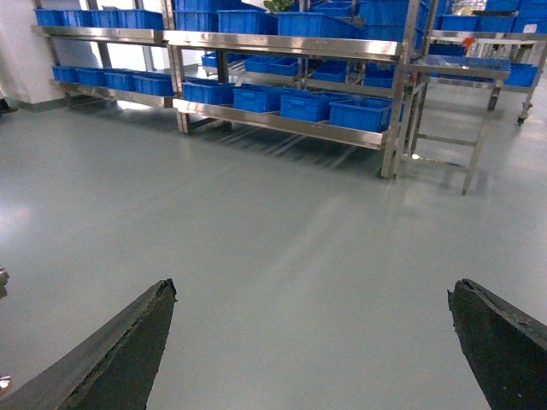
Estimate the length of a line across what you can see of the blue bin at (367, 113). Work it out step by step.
True size ≈ 39.9 cm
Endpoints: (331, 110), (390, 116)
Apparent size = √((390 − 331)² + (116 − 110)²) = 59 px
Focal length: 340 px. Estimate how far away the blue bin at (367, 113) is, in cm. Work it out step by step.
Distance from the camera = focal length × true size / apparent size = 340 × 39.9 / 59 = 229.9 cm
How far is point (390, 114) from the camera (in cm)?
237.5
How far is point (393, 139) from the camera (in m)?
2.280
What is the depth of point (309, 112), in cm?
243.0
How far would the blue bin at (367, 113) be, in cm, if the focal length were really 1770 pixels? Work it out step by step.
Distance from the camera = focal length × true size / apparent size = 1770 × 39.9 / 59 = 1197.0 cm
